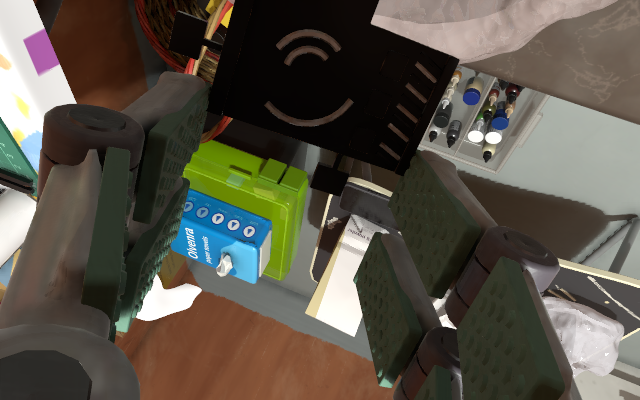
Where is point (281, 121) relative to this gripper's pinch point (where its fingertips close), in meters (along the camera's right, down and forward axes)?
(-0.003, -0.027, 0.001)

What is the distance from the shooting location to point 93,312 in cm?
5.0

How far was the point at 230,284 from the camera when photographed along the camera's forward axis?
72.97 inches

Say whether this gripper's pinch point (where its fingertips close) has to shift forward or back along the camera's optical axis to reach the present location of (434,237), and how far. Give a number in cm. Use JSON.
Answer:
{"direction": "back", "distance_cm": 1.8}

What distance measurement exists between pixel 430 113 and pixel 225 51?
0.058 m

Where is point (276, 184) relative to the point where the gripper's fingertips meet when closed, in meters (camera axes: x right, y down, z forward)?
(-0.077, -0.035, 0.778)

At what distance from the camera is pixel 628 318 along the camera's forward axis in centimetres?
81.5

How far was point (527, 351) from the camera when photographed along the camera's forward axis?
0.066 metres

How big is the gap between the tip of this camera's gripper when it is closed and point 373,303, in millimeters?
35

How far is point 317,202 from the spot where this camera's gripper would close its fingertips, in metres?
1.243

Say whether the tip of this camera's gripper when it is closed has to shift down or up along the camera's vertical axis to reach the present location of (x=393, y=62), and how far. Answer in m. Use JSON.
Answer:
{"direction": "up", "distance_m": 0.041}

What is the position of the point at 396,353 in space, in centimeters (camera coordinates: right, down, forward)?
(1.9, 3.8, 11.4)

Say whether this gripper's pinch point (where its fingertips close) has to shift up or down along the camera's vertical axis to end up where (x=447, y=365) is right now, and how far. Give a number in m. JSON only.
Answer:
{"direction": "down", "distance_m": 0.032}

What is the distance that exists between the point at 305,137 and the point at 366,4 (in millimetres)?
38

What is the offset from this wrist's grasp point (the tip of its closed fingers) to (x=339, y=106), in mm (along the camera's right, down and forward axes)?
(14, -31, 0)

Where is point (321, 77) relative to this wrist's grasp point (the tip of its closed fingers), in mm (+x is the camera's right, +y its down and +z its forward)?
(8, -38, -4)

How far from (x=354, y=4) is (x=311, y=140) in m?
0.038

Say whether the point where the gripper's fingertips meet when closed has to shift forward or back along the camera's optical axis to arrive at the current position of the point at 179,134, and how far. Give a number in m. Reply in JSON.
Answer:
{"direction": "back", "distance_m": 0.033}

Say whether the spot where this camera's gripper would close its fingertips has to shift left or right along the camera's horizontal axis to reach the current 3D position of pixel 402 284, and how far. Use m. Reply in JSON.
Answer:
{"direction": "right", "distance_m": 0.031}

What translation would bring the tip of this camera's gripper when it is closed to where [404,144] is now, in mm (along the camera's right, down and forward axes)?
(33, -21, 6)
